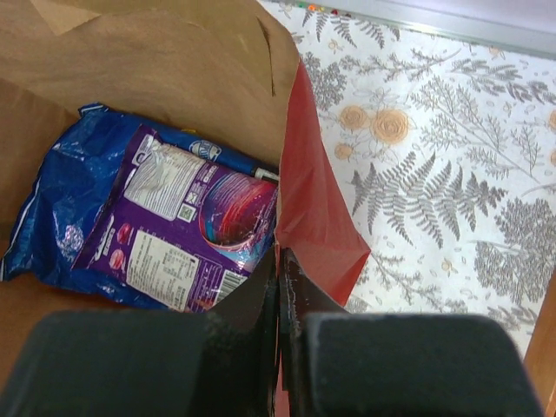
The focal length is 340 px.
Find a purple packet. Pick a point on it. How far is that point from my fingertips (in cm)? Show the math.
Where the fingertips would meet: pixel (279, 255), depth ≈ 14.9 cm
Purple packet: pixel (184, 228), depth ≈ 25.8 cm
Forward = object depth - fingertip depth = 25.8 - 14.9 = 10.9 cm
Right of the fingertips ≈ -7.2 cm
Down from the fingertips ≈ -0.7 cm
Straight-line distance = √(forward² + right² + down²) = √(10.9² + (-7.2)² + (-0.7)²) = 13.1 cm
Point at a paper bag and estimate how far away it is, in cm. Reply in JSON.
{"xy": [213, 67], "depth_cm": 21.9}
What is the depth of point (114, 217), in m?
0.279
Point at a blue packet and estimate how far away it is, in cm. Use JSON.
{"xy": [80, 167], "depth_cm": 29.6}
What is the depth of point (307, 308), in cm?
8.1
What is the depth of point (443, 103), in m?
0.365
